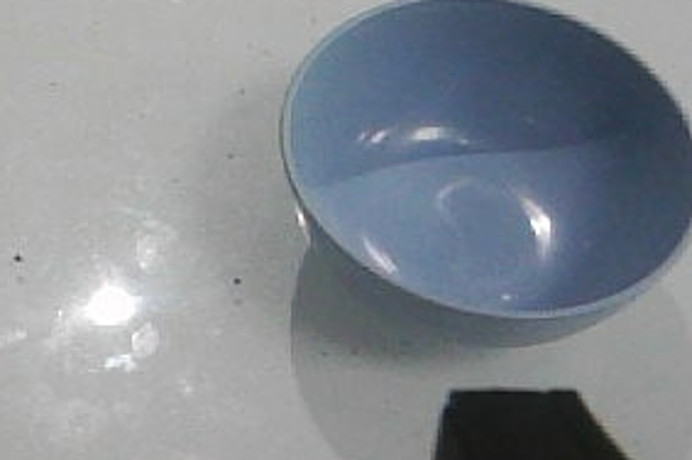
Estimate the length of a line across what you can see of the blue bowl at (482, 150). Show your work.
Real span ≈ 13.2 cm
Edges: (317, 46), (661, 270)
Span in the image = √((661 - 317)² + (270 - 46)²) = 411 px
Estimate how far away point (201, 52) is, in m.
0.488
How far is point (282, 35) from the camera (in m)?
0.495
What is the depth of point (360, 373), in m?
0.401
